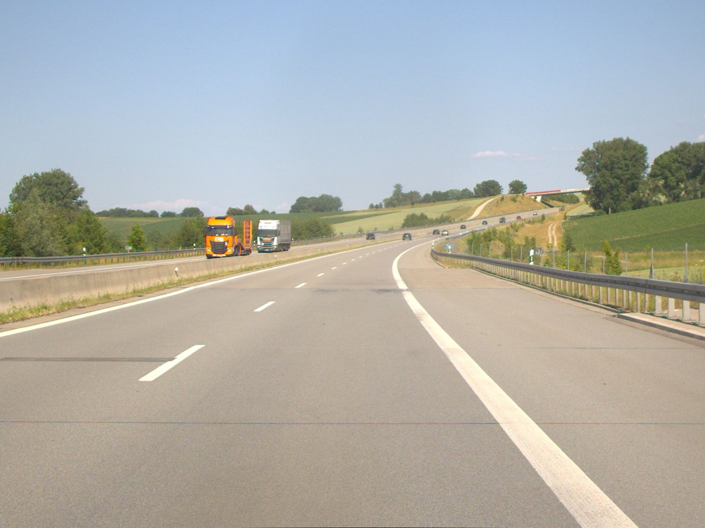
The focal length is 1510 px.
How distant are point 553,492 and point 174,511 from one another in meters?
2.36

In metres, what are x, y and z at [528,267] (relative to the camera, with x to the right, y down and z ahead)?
(7.26, 0.14, 62.39)

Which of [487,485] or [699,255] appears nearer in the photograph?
[487,485]

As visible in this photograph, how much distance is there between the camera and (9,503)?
29.2ft

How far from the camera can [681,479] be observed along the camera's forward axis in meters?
9.83

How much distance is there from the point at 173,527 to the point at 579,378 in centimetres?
958

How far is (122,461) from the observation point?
34.8 ft

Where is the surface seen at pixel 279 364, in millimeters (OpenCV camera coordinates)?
(-915, 1246, 18925)

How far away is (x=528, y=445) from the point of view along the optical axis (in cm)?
1150

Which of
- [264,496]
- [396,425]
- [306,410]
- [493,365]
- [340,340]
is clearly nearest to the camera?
[264,496]

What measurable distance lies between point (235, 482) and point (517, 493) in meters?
1.84

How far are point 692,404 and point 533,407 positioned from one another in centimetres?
153

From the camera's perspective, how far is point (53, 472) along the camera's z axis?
10.0 meters

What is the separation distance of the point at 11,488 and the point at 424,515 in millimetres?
2658

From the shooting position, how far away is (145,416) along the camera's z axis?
13285 mm

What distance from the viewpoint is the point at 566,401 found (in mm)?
14618

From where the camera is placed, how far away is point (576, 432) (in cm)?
1232

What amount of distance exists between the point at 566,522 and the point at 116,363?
451 inches

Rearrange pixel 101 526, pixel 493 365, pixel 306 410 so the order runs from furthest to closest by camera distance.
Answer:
pixel 493 365 > pixel 306 410 > pixel 101 526

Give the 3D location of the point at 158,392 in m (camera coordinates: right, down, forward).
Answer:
(-1.98, 1.30, 15.43)

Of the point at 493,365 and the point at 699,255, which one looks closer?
the point at 493,365

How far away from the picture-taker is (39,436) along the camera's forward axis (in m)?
11.8

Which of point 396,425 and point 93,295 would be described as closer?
point 396,425
